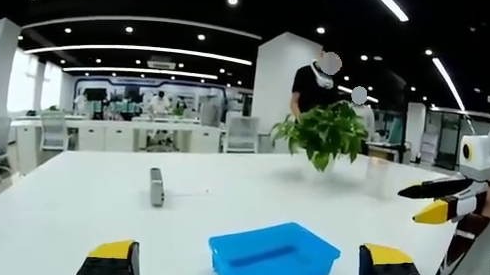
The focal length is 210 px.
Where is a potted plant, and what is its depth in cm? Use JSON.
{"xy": [330, 132], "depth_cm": 72.1}
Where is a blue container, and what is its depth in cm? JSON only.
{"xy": [265, 265], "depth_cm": 30.2}
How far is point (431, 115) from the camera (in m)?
3.846
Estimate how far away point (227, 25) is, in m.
3.415
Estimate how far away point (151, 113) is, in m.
4.820
